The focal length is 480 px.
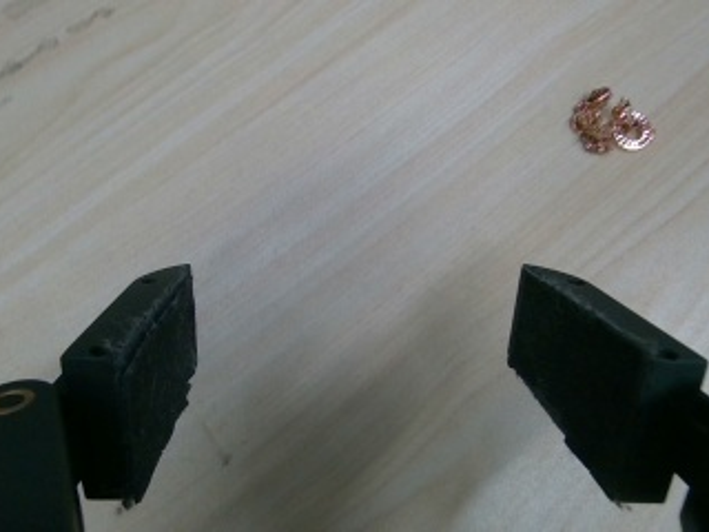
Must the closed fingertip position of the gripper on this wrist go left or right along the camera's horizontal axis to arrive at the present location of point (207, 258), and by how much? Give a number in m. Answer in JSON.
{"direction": "left", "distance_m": 0.044}

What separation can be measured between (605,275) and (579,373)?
0.235 ft

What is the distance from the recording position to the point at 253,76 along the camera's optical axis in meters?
0.163

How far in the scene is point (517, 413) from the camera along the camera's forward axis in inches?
5.20

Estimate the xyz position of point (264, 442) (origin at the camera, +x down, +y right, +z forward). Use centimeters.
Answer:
(4.7, -2.4, 12.7)

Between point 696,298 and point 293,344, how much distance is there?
0.376 ft

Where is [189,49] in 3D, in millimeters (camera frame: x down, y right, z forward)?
(-77, -59, 167)

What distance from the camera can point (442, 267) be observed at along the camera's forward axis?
0.473 feet

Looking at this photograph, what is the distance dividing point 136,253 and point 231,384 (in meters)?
0.050

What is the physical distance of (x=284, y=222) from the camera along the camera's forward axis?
0.147m

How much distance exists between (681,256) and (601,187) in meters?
0.029

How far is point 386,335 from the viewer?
0.137m

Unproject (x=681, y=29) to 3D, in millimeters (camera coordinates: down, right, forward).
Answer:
(-81, 112, 175)

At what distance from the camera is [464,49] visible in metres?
0.170

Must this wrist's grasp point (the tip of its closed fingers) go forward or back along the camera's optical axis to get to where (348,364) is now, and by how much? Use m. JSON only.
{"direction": "forward", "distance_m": 0.020}

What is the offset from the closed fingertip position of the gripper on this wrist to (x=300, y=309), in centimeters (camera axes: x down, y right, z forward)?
(0.5, -1.5, 2.5)

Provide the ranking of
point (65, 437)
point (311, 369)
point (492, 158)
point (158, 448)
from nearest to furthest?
1. point (65, 437)
2. point (158, 448)
3. point (311, 369)
4. point (492, 158)

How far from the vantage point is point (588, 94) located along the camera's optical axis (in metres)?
0.165

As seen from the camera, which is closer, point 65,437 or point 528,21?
point 65,437

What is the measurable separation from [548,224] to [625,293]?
28mm

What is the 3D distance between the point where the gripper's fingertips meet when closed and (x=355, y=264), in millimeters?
31

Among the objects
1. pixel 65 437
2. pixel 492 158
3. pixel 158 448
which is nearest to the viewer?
pixel 65 437

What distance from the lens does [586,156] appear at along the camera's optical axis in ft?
0.516

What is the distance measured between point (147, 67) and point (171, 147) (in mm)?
35

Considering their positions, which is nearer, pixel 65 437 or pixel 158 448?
pixel 65 437

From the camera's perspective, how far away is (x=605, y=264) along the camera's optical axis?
0.146m

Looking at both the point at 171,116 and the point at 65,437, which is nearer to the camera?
the point at 65,437
